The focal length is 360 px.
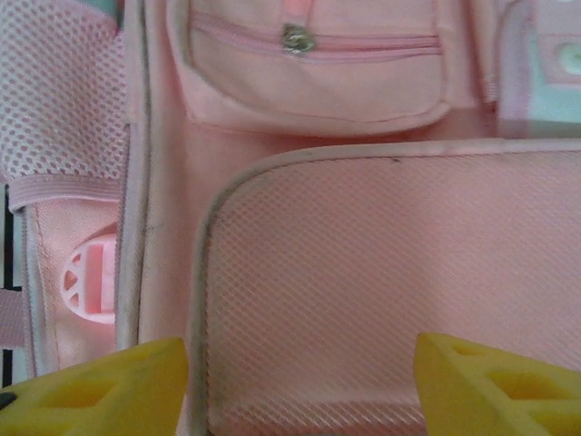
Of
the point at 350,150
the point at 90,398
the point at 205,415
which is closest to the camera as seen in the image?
the point at 90,398

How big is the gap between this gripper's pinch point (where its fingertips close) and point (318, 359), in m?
0.017

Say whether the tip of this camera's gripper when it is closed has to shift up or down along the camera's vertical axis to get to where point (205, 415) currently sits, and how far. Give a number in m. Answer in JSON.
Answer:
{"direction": "down", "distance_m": 0.021}

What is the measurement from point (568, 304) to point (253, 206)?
10.8cm

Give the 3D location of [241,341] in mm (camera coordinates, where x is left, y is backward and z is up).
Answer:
(15, -106, -35)

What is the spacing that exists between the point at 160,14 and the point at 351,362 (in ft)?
0.450

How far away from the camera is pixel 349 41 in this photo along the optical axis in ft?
0.464

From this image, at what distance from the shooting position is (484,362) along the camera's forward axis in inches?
2.83

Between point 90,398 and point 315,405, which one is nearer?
point 90,398

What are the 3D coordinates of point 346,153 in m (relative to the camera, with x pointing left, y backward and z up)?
(-0.019, -0.122, 0.023)

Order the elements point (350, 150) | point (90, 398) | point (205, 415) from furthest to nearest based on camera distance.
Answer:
point (350, 150), point (205, 415), point (90, 398)

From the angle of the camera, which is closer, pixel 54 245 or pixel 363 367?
pixel 363 367

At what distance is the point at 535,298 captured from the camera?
0.116 m

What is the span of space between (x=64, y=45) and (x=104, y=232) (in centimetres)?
7.4

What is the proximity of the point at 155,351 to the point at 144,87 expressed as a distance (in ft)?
0.298

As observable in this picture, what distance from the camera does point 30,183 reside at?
0.428 ft

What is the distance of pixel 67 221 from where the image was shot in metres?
0.138

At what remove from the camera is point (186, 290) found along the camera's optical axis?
117mm

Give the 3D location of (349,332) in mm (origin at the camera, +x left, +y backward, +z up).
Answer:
(-18, -110, -34)

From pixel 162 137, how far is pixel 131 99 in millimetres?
19

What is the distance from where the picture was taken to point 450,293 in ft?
0.376

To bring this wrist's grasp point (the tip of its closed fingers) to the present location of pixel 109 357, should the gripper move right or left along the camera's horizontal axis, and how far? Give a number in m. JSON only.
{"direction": "left", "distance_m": 0.042}

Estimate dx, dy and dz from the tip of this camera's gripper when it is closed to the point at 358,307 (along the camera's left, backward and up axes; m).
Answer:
(-0.019, -0.019, 0.008)

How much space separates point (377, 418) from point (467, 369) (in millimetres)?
48

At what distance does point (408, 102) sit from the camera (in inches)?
5.49

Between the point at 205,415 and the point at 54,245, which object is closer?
the point at 205,415

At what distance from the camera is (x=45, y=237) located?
0.449ft
